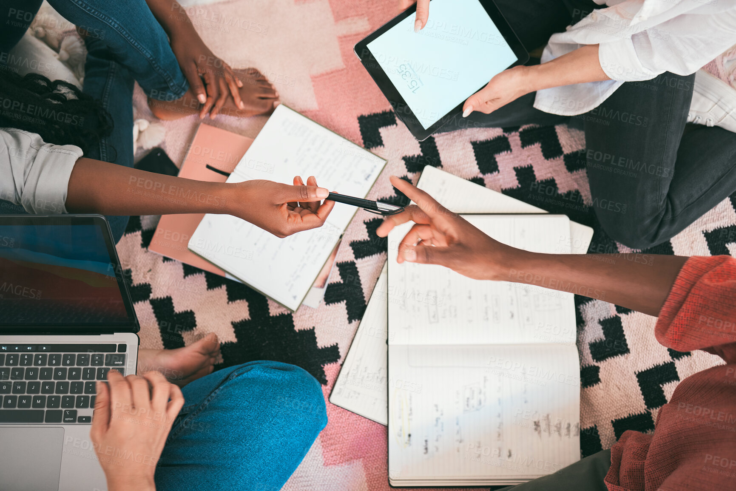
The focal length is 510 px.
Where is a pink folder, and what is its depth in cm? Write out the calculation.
Position in the image: (207, 168)
Endpoints: (173, 257), (223, 129)
Span in the image = √((223 − 173)² + (257 − 129)²) = 137 px
Real span ≈ 21.9 cm
Depth = focal length × real span ÷ span in the image = 510 × 21.9 ÷ 137 = 81.5 cm
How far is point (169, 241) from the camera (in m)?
0.810
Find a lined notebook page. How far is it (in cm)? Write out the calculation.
Position in the image: (483, 367)
Endpoints: (470, 481), (498, 216)
Span in the image = √((498 − 470)² + (481 − 216)²) = 266 px
Real span ≈ 38.8 cm
Depth = focal length × real span ÷ span in the image = 510 × 38.8 ÷ 266 = 74.4 cm
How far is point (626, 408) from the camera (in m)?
0.786
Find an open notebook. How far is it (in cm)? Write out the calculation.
Position in the image: (374, 322)
Endpoints: (336, 404), (495, 192)
Span in the image = √((495 − 336)² + (404 − 192)²) = 265 px
Real span ≈ 40.9 cm
Depth = focal length × real span ÷ span in the image = 510 × 40.9 ÷ 265 = 78.7 cm
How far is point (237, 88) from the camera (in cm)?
82.6
